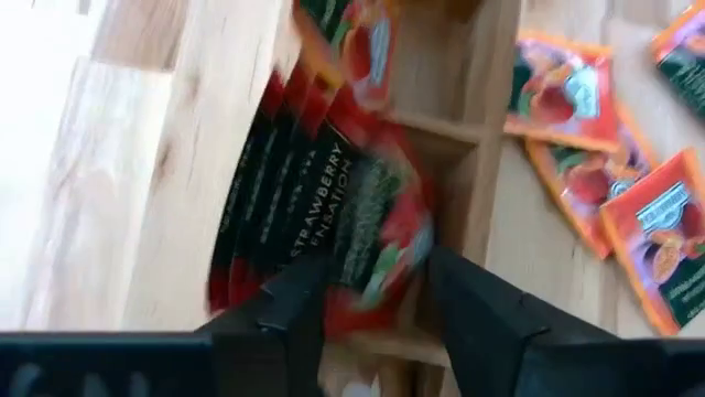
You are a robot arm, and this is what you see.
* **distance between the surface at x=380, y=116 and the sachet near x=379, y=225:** 4 cm
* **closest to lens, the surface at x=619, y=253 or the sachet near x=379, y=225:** The sachet near x=379, y=225
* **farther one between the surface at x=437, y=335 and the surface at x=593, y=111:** The surface at x=593, y=111
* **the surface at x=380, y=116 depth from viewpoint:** 12 cm
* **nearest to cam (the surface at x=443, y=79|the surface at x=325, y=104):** The surface at x=325, y=104
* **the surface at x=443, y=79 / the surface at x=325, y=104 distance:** 10 cm
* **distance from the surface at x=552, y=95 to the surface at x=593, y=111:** 2 cm
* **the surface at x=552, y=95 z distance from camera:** 18 cm
